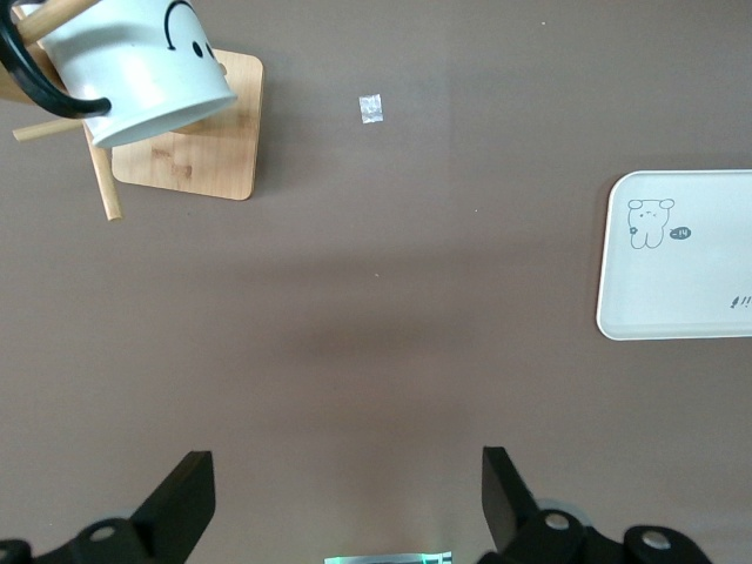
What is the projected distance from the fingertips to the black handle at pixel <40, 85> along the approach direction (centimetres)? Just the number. 7.4
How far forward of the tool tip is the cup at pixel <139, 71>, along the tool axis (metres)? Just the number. 0.102
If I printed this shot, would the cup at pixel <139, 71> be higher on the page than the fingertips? Yes.
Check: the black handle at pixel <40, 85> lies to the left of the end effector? Yes.
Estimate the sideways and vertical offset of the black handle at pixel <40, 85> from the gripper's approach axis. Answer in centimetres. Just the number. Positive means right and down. -15.9, -15.7
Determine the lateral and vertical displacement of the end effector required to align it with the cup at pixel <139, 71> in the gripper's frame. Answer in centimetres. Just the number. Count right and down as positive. -12.4, -17.4
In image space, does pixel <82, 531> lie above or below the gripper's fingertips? Below.
